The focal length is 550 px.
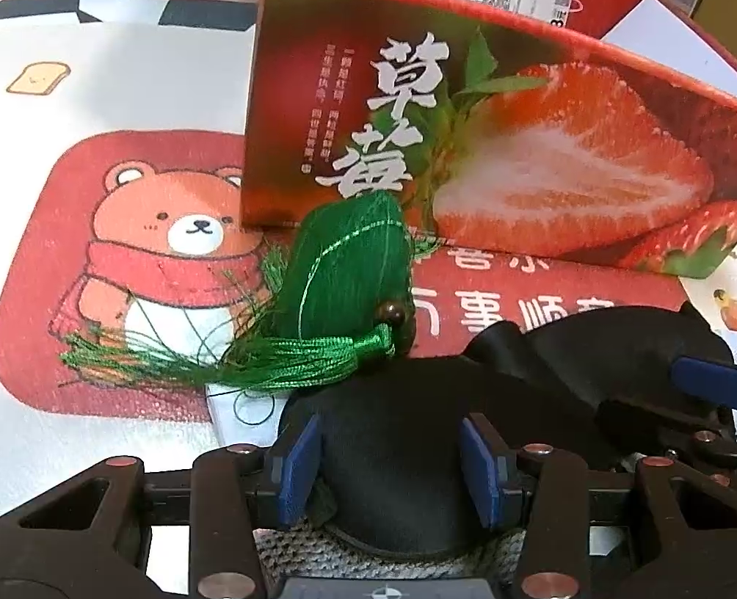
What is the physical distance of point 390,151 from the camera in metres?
0.220

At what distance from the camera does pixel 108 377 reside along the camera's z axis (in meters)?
0.190

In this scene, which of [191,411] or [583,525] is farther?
[191,411]

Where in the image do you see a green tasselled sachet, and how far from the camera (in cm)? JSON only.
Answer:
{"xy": [346, 270], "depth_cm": 17.9}

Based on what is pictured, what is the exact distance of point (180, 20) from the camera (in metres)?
0.373

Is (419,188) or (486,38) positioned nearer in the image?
(486,38)

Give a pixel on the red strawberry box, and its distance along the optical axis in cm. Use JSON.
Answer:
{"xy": [515, 152], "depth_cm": 22.4}

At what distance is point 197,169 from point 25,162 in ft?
0.325

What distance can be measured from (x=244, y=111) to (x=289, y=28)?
14.3 cm

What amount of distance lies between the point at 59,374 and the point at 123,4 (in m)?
0.354

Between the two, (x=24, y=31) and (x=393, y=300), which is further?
(x=24, y=31)

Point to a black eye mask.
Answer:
(398,445)

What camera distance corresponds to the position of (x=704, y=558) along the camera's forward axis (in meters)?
0.056

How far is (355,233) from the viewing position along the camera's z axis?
17.8 centimetres

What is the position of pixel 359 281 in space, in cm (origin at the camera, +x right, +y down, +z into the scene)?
(-0.3, -0.6, 18.1)

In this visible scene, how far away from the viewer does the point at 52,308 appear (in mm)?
200

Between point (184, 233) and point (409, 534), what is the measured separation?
0.170m

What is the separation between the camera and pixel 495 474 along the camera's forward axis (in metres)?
0.101

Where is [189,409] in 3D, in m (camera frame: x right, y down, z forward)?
(-0.066, 0.041, 0.191)

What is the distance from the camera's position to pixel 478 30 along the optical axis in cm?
17.8
